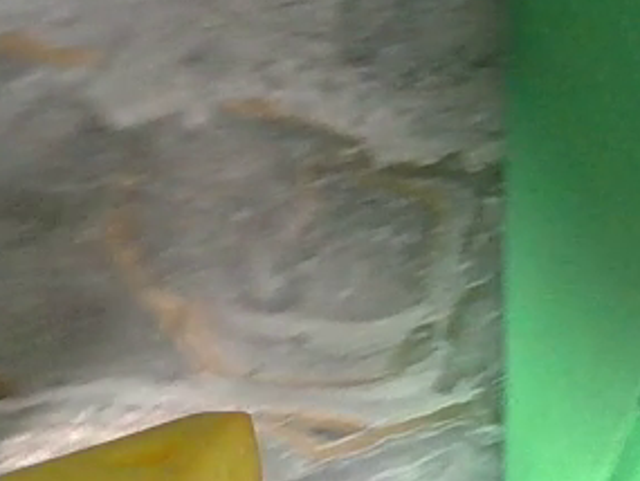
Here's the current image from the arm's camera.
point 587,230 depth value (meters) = 0.117
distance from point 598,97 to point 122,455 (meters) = 0.068
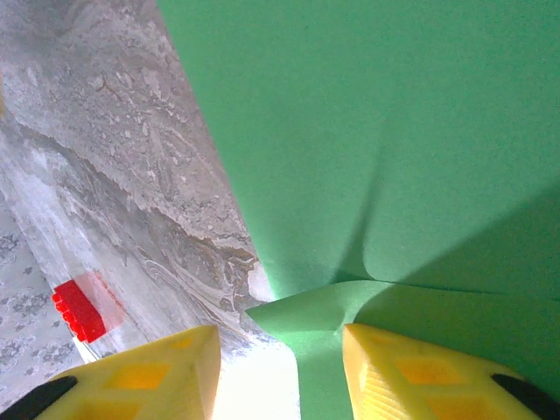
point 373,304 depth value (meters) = 0.082
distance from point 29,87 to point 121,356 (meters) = 0.196
